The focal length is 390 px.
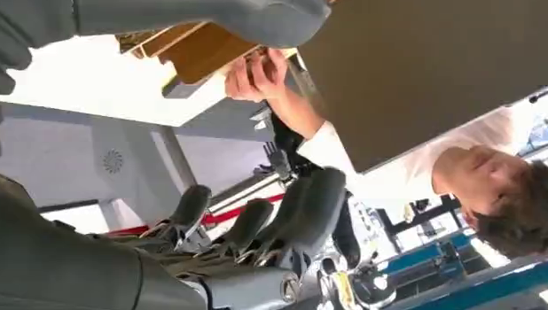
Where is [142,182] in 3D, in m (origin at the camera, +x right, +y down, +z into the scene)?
(-0.517, 0.111, 1.484)

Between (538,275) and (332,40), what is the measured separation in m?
4.488

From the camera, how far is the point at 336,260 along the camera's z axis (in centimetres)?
198.3

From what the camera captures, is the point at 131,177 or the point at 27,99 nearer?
the point at 27,99

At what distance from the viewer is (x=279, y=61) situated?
2.039 feet

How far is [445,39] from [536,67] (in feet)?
0.241

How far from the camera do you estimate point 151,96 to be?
59.6 centimetres

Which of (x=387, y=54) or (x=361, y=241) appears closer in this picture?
(x=387, y=54)

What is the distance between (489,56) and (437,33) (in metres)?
0.047

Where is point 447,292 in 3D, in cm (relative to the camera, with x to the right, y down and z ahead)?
(185.8, 148.4, 408.8)

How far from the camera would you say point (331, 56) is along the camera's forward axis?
1.256 feet

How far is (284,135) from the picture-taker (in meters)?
2.281

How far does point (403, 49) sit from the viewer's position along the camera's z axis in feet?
1.161

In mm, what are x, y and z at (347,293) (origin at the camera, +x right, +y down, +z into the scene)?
(411, 785, 2141)

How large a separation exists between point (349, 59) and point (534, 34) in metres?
0.148

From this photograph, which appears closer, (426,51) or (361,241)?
(426,51)

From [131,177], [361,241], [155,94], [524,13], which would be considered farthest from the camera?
[361,241]

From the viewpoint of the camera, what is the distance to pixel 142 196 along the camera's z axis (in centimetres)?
148.9

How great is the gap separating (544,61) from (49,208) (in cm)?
355.5

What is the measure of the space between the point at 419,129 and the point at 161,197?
131.2 cm

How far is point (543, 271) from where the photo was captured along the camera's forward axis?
381.1 centimetres

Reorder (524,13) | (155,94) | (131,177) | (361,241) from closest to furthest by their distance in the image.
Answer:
(524,13)
(155,94)
(131,177)
(361,241)

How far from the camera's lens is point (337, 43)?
38.2 cm
